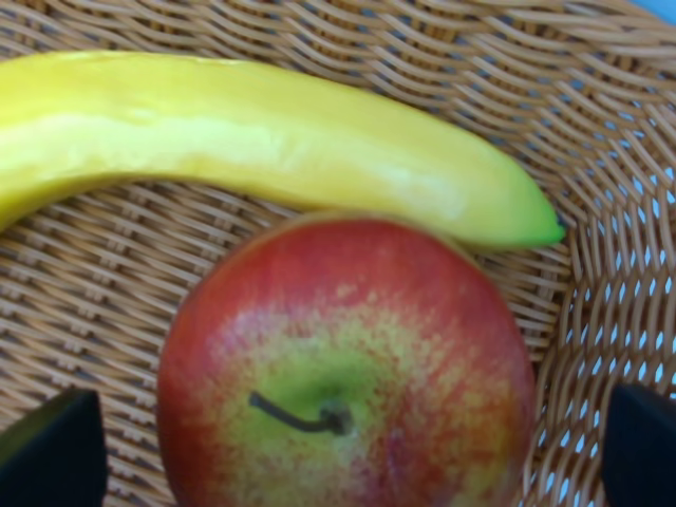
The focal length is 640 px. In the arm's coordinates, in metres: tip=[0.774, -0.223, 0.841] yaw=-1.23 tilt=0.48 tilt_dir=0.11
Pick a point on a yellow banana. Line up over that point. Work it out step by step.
Yellow banana: at (264, 138)
Where the gripper would land: (353, 415)
Error right in the image ≈ -0.017 m
Error up in the image ≈ 0.060 m
Image right, in the arm's axes = (cos(yaw), sin(yaw)) = (cos(-1.23), sin(-1.23)) = (0.334, -0.942)
Image up, in the arm's axes = (-sin(yaw), cos(yaw)) = (0.942, 0.334)
Move = error right × image right + error up × image up = -0.017 × (0.334, -0.942) + 0.060 × (0.942, 0.334) = (0.051, 0.036) m
New position = tip + move = (0.774, -0.223) + (0.051, 0.036) = (0.825, -0.187) m
Distance to move = √(0.051² + 0.036²) = 0.062 m
Already lined up (within 0.02 m)? 0.062 ≥ 0.02, so no
